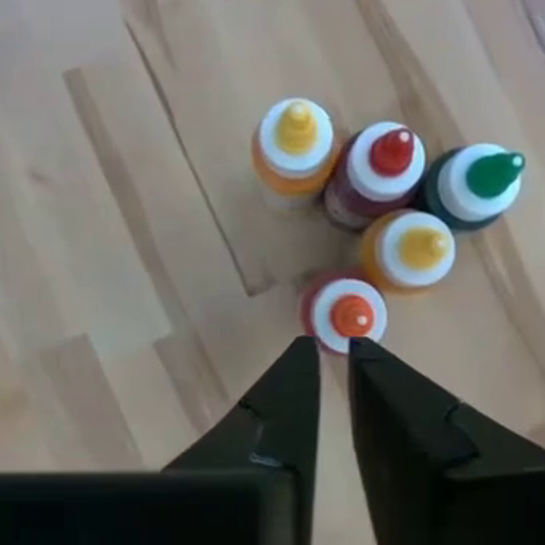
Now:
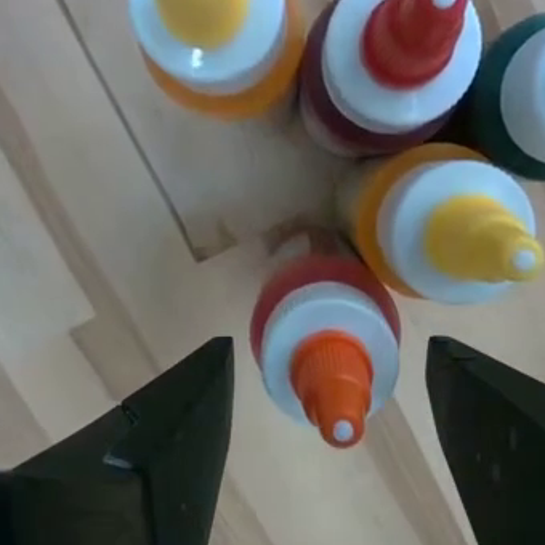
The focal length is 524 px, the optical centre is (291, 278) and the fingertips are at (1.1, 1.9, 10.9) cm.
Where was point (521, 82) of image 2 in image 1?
[446, 177]
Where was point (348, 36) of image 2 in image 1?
[362, 151]
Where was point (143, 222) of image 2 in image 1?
[214, 268]
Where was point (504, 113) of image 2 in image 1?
[439, 192]
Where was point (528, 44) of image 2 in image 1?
[450, 159]
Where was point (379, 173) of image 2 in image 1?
[375, 226]
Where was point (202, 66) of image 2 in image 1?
[291, 161]
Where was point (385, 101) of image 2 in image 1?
[380, 183]
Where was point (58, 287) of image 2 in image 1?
[148, 311]
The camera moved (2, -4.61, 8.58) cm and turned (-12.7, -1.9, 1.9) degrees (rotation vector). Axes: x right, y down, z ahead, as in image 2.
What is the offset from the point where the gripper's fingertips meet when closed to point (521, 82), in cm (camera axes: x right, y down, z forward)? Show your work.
In image 1: (446, 177)
Lens distortion: small
Corrected for the turn = (446, 177) rotated by (12.7, 1.9, -1.9) degrees = (472, 41)
Parallax in x = 472 - 521 = -49 px
Pixels from centre = 472 - 291 = 181 px
Depth = (focal length * move right - pixels from centre * move ahead) / parallax = (524 * 2 - 181 * 8.58) / (-49) = (1048 - 1552.98) / (-49) = -504.98 / (-49) = 10.3 cm
Right of the camera = (x - centre x) * depth / focal length = (521 - 291) * 10.3 / 524 = 4.5 cm
Down from the camera = (y - centre y) * depth / focal length = (82 - 278) * 10.3 / 524 = -3.9 cm
Offset = (right, down, depth) - fingertips = (4.5, -3.9, 10.3) - (1.1, 1.9, 10.9) = (3.4, -5.8, -0.6) cm
Between the fingers? no
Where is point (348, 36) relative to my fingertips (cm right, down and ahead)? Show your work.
In image 1: (362, 151)
Lens distortion: small
Corrected for the turn = (362, 151) rotated by (12.7, 1.9, -1.9) degrees = (380, 15)
Parallax in x = 380 - 348 = 32 px
Pixels from centre = 380 - 291 = 89 px
Depth = (focal length * move right - pixels from centre * move ahead) / parallax = (524 * 2 - 89 * 8.58) / 32 = (1048 - 763.62) / 32 = 284.38 / 32 = 8.9 cm
Right of the camera = (x - centre x) * depth / focal length = (348 - 291) * 8.9 / 524 = 1.0 cm
Down from the camera = (y - centre y) * depth / focal length = (36 - 278) * 8.9 / 524 = -4.1 cm
Offset = (right, down, depth) - fingertips = (1.0, -4.1, 8.9) - (1.1, 1.9, 10.9) = (-0.1, -6.0, -2.0) cm
Between the fingers? no
